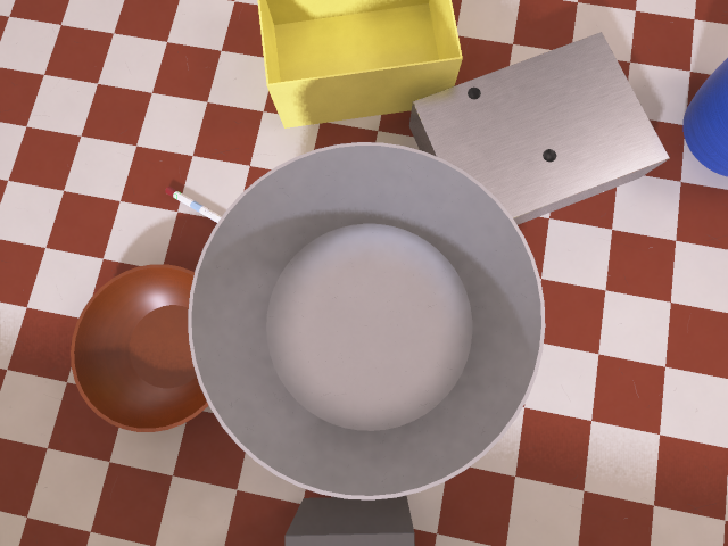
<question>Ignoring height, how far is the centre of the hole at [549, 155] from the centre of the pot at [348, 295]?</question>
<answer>20.8 cm</answer>
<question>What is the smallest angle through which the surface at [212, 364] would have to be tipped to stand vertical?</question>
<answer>1°</answer>
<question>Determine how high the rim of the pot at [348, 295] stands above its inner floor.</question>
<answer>14.1 cm</answer>
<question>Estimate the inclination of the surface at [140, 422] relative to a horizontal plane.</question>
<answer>60°</answer>
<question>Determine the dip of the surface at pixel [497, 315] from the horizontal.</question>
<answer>85°</answer>
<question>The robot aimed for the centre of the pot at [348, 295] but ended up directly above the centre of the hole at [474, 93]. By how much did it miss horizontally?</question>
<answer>21.9 cm</answer>
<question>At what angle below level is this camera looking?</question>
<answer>80°</answer>
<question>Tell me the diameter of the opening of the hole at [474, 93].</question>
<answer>1.2 cm</answer>
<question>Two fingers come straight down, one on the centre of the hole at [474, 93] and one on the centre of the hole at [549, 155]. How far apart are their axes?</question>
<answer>8.5 cm</answer>
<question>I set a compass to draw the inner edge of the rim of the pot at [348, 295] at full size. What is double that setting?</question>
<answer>20.6 cm</answer>
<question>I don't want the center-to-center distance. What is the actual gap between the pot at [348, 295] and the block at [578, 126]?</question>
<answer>1.1 cm</answer>
